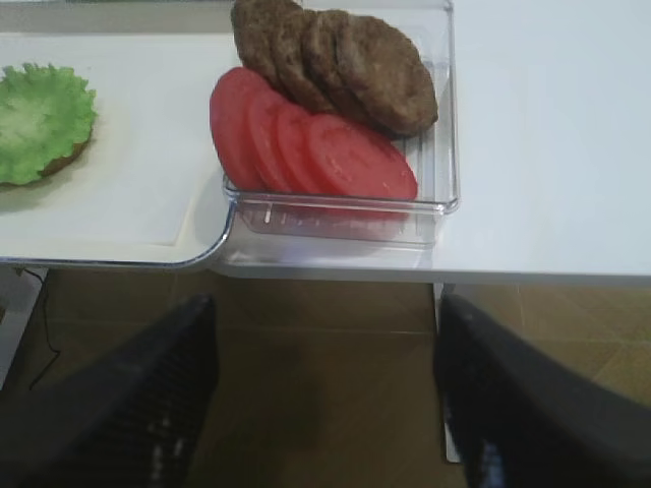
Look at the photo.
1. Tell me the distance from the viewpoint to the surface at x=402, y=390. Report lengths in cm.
106.6 cm
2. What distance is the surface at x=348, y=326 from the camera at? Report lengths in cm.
115.0 cm
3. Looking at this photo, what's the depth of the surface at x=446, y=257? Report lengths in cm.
30.6 cm
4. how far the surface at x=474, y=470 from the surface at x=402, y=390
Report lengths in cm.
102.4 cm
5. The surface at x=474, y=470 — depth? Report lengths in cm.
9.6 cm
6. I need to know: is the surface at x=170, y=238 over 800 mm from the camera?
no
